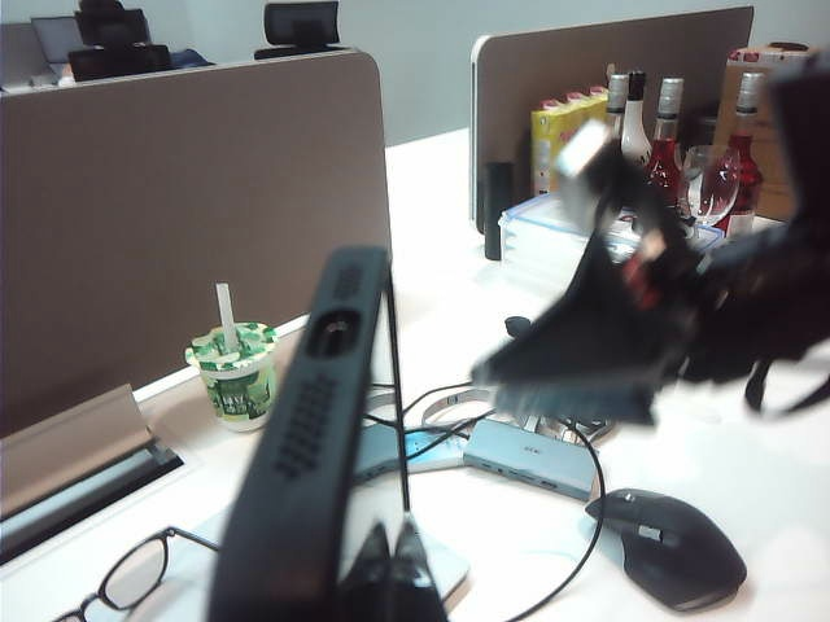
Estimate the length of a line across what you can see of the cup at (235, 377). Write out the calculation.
Physical size ≈ 7.4 cm
Edge pixels: (201, 377), (275, 377)
Apparent size = 275 − 201 = 74 px
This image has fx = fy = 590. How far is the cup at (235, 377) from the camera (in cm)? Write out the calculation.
Distance from the camera = focal length × physical size ÷ apparent size = 590 × 7.4 ÷ 74 = 59.0 cm
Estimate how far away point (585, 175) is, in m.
0.296
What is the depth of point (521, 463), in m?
0.554
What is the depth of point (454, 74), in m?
2.928
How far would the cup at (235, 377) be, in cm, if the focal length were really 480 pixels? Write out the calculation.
Distance from the camera = focal length × physical size ÷ apparent size = 480 × 7.4 ÷ 74 = 48.0 cm
